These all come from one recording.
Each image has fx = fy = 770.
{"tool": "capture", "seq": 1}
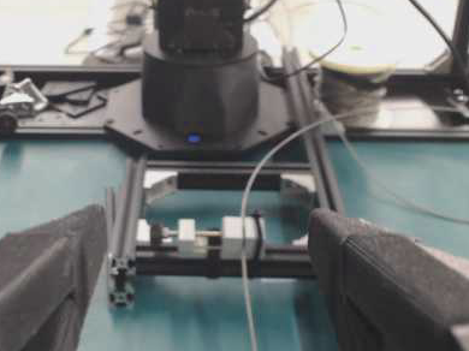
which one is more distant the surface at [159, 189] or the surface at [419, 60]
The surface at [419, 60]
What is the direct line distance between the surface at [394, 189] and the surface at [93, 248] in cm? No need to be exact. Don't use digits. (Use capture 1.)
Sixty centimetres
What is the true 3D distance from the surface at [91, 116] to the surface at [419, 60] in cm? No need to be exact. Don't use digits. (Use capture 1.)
Forty-six centimetres
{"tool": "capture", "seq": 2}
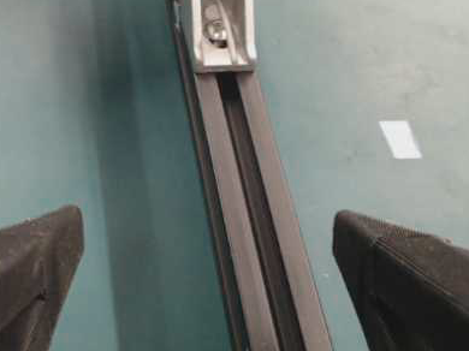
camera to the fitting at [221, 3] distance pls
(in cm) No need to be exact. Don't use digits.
Twenty-three centimetres
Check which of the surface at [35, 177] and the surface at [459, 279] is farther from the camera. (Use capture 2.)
The surface at [35, 177]
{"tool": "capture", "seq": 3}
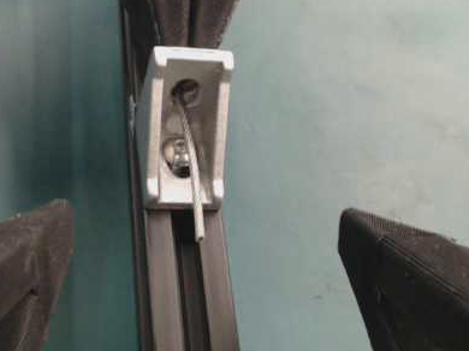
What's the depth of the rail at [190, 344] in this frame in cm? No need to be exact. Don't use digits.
Sixteen centimetres
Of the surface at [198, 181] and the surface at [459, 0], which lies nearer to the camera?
The surface at [198, 181]
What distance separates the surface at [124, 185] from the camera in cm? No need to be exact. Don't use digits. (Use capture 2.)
Twenty-four centimetres
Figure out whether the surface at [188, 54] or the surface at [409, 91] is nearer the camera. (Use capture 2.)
The surface at [188, 54]
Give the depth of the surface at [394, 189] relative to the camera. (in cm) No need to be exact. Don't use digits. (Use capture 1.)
Seventy-three centimetres
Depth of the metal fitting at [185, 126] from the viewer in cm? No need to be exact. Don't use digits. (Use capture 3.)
Eighteen centimetres
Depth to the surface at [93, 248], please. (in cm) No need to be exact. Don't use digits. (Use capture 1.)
Fifteen centimetres
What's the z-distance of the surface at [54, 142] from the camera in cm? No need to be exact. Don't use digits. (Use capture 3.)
Twenty-two centimetres
